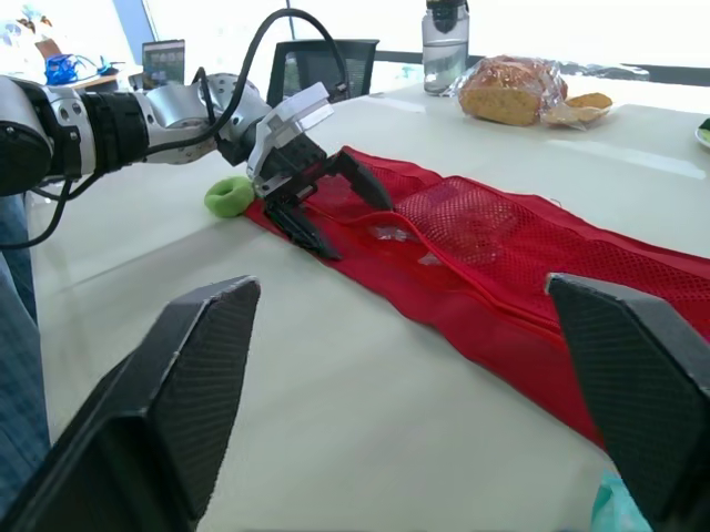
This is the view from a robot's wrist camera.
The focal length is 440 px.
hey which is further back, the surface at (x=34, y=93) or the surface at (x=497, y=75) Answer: The more distant is the surface at (x=497, y=75).
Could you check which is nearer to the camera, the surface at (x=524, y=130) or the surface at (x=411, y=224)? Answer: The surface at (x=411, y=224), I think.
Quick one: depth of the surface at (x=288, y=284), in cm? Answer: About 34.7cm.
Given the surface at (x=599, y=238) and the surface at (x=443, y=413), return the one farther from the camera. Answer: The surface at (x=599, y=238) is the farther one.
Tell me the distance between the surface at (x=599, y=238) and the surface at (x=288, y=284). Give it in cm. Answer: That's roughly 23.9cm.
